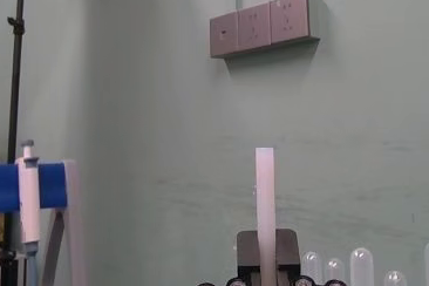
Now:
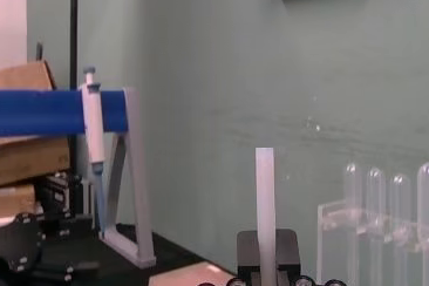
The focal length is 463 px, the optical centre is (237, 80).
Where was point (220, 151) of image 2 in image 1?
[166, 221]
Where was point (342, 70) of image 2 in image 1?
[286, 139]
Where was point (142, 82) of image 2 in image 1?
[86, 149]
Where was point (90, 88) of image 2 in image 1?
[28, 162]
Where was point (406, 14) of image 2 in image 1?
[344, 85]
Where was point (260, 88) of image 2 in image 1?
[206, 156]
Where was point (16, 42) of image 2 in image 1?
out of view
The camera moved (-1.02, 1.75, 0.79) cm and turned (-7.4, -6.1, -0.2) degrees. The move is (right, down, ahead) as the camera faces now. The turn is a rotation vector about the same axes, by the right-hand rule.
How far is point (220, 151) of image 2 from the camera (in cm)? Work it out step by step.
Same point in image 1: (166, 221)
Lens distortion: small
Corrected for the turn = (166, 221) rotated by (7.4, 6.1, 0.2) degrees = (217, 156)
Disparity in y = 156 - 151 = 5 px, too small to triangulate
Depth ≈ 114.9 cm
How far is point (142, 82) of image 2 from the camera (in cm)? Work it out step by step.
Same point in image 1: (86, 149)
Lens distortion: small
Corrected for the turn = (86, 149) rotated by (7.4, 6.1, 0.2) degrees = (140, 87)
Disparity in y = 87 - 82 = 5 px, too small to triangulate
Depth ≈ 147.0 cm
